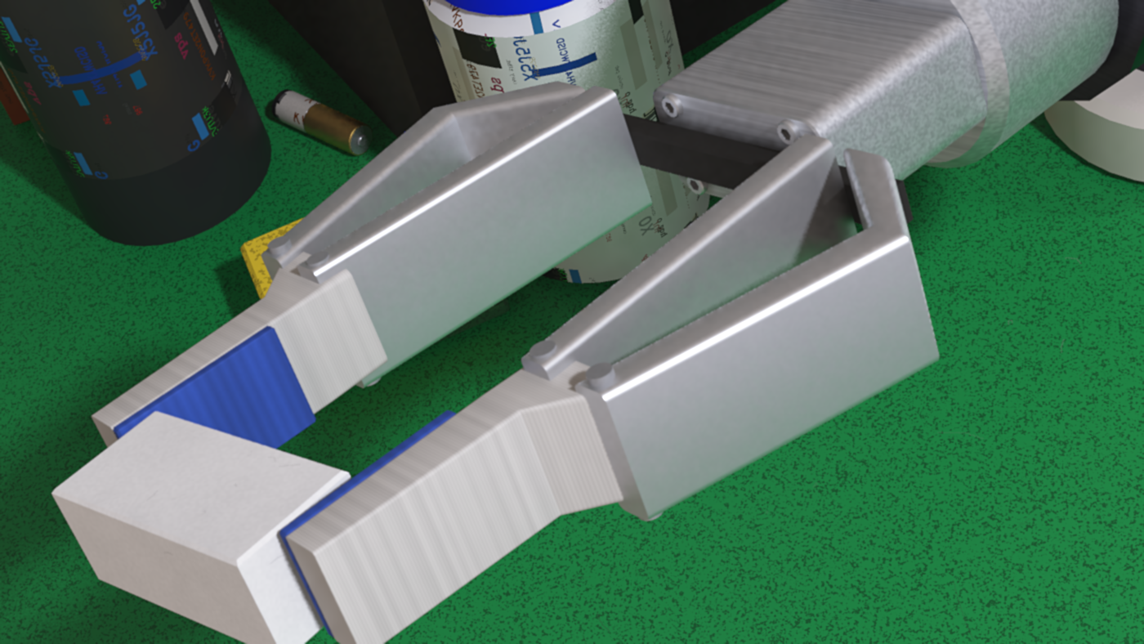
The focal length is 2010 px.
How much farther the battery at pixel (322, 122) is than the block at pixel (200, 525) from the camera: 0.544 m.
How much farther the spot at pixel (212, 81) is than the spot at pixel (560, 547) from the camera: 0.120 m.
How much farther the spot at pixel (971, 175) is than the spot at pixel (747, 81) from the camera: 0.387 m.
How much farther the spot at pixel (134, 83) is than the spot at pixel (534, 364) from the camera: 0.468 m.
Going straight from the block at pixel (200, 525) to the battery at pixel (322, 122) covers 0.559 m.
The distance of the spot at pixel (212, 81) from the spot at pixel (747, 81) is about 0.468 m.
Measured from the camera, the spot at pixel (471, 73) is 0.716 m away.
